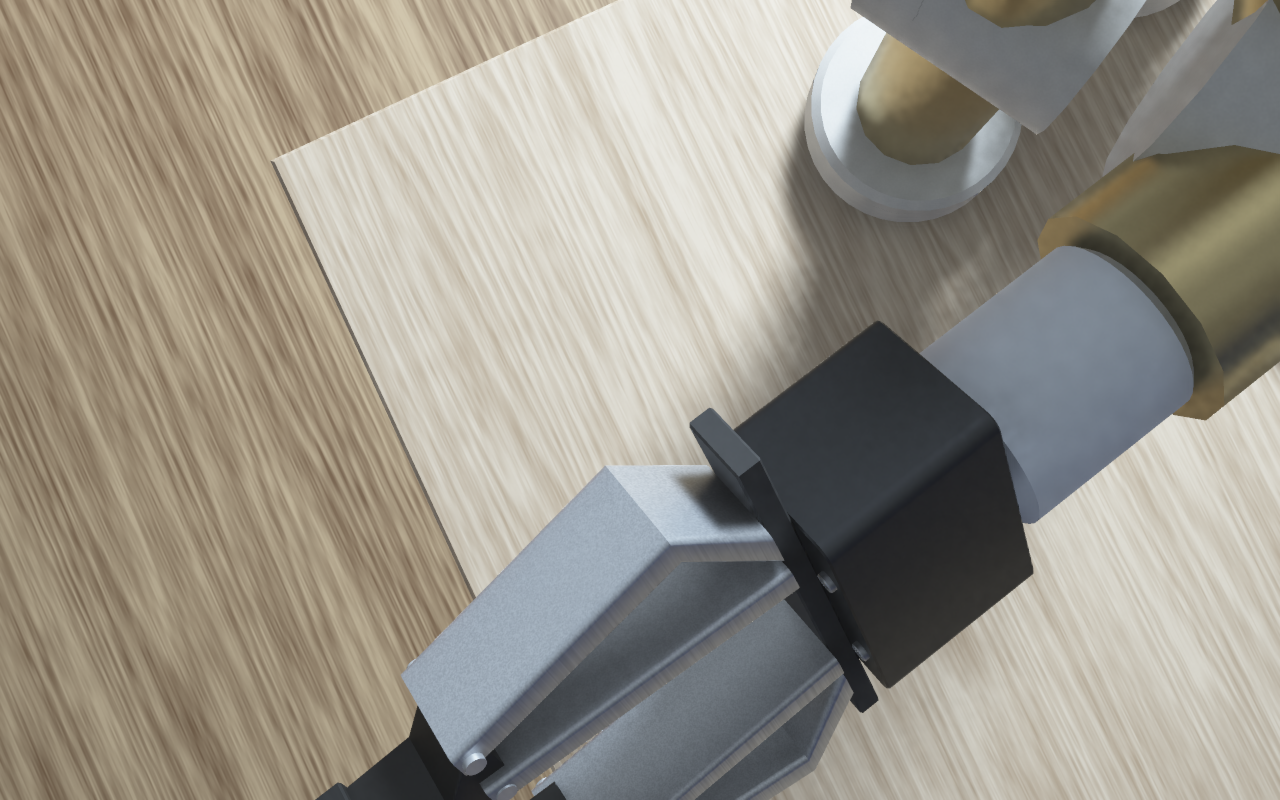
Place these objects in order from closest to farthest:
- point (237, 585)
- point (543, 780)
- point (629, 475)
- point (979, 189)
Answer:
point (629, 475)
point (543, 780)
point (979, 189)
point (237, 585)

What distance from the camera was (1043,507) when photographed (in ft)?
1.004

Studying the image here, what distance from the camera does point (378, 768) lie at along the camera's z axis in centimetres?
28.8

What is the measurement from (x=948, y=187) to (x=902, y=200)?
0.022m

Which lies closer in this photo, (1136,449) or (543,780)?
(543,780)

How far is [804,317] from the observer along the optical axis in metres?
0.684

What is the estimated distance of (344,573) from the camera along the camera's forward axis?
1.611m

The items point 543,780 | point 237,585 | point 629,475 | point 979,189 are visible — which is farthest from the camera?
point 237,585

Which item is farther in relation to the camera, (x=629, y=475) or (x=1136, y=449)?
(x=1136, y=449)

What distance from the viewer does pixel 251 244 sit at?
163.8 cm

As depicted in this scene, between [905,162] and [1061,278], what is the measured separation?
35.6cm

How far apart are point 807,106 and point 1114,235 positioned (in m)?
0.388

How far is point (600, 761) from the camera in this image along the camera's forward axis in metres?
0.329

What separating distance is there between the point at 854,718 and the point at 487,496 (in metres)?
0.207

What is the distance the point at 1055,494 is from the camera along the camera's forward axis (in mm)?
305

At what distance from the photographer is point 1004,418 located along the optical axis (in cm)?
29.6

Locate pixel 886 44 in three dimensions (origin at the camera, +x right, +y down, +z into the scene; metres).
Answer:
(0.103, -0.148, 0.581)

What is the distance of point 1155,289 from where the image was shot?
0.302 meters

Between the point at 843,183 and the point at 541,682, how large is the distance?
1.452 feet

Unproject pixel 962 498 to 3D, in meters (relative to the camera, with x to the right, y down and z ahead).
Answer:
(0.067, 0.021, 0.290)

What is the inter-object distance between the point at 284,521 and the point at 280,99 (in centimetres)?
49.9

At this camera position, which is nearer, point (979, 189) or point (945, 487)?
point (945, 487)

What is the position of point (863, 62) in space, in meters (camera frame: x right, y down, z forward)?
(0.105, -0.159, 0.657)
